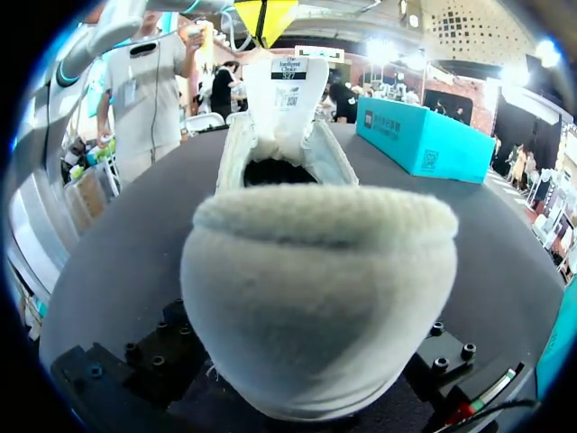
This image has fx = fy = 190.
<question>Given the spot at pixel (x=463, y=236) and the spot at pixel (x=180, y=178), return the one farther from the camera.</question>
<answer>the spot at pixel (x=180, y=178)</answer>
<question>Could you tell me how far apart the spot at pixel (x=348, y=153) and the spot at pixel (x=201, y=90) really are?</question>
<answer>172.5 inches</answer>
<question>how far away is the spot at pixel (x=206, y=167) from the camera in this shot</question>
<answer>13.7 inches</answer>
<question>What's the length of the vector from the spot at pixel (x=180, y=178) to the spot at pixel (x=207, y=82)?</question>
<answer>170.9 inches</answer>
